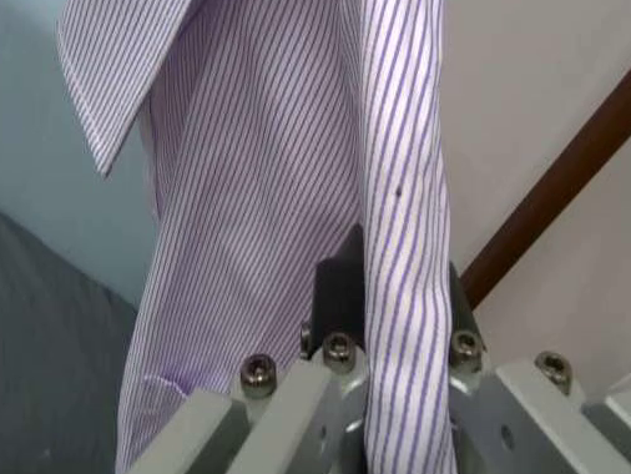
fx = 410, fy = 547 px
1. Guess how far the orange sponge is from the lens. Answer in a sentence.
This photo doesn't show any orange sponge.
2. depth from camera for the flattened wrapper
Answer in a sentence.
I don't see any flattened wrapper in this image.
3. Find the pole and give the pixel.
[616, 124]
